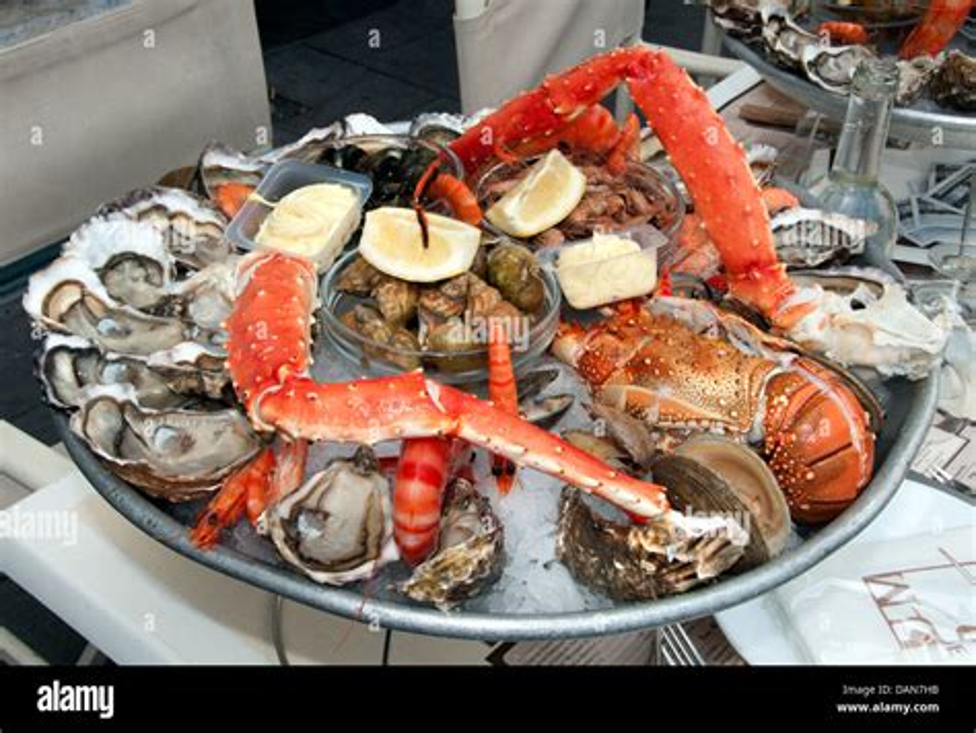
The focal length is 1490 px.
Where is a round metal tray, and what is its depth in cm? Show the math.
Position in the image: (519, 629)
Opposite edges: (112, 505), (884, 505)
Size in pixels = 884 − 112 = 772 px
Physical size ≈ 38.8 cm
Distance from the camera = focal length × physical size / size in pixels = 1490 × 38.8 / 772 = 74.9 cm
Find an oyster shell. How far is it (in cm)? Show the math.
Position in the image: (165, 443)
Opposite edges: (71, 423), (248, 460)
Size in pixels = √((248 − 71)² + (460 − 423)²) = 181 px
Physical size ≈ 9.5 cm
Distance from the camera = focal length × physical size / size in pixels = 1490 × 9.5 / 181 = 78.2 cm
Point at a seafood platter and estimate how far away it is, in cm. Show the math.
Position in the image: (495, 363)
Opposite edges: (42, 355), (931, 371)
Size in pixels = √((931 − 42)² + (371 − 355)²) = 889 px
Physical size ≈ 50.3 cm
Distance from the camera = focal length × physical size / size in pixels = 1490 × 50.3 / 889 = 84.3 cm
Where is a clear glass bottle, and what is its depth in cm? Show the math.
Position in the image: (865, 157)
Opposite edges: (865, 258), (869, 60)
Size in pixels = √((869 − 865)² + (258 − 60)²) = 198 px
Physical size ≈ 13.5 cm
Distance from the camera = focal length × physical size / size in pixels = 1490 × 13.5 / 198 = 101.6 cm
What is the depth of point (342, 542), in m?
0.757
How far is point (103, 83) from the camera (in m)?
1.158
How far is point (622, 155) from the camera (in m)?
1.040
